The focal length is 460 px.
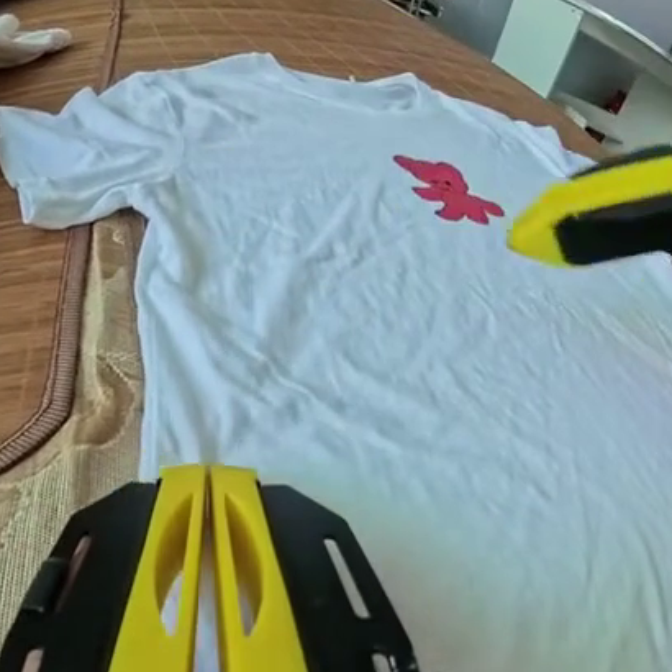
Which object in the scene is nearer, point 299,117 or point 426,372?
point 426,372

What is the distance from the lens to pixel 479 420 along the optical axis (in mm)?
278

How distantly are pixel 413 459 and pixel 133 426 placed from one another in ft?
0.48

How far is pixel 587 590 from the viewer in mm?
199

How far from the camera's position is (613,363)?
0.38 metres

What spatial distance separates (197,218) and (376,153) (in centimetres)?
24.9

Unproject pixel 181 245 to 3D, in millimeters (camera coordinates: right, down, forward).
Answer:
(-105, -68, 319)

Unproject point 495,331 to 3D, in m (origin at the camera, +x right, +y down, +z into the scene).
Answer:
(0.120, -0.008, 0.352)

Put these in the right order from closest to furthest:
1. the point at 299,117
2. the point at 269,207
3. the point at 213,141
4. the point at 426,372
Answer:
the point at 426,372
the point at 269,207
the point at 213,141
the point at 299,117

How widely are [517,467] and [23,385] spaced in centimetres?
28.3

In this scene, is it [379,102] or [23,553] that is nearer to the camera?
[23,553]

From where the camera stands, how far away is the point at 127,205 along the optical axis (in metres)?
0.34

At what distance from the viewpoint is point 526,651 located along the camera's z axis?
0.554 feet

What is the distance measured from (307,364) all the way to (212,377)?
5.7 centimetres

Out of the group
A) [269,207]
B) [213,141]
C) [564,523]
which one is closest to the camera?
[564,523]

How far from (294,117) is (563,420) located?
42.5cm

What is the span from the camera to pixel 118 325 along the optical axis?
10.46 inches

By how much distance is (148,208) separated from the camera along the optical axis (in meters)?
0.33

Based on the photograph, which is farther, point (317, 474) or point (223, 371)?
point (223, 371)

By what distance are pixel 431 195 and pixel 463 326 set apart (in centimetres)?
19.1

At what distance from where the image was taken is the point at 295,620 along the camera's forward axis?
0.07 meters

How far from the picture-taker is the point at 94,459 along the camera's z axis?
191 millimetres

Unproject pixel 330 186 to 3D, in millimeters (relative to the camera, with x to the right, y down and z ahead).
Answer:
(-1, -140, 437)
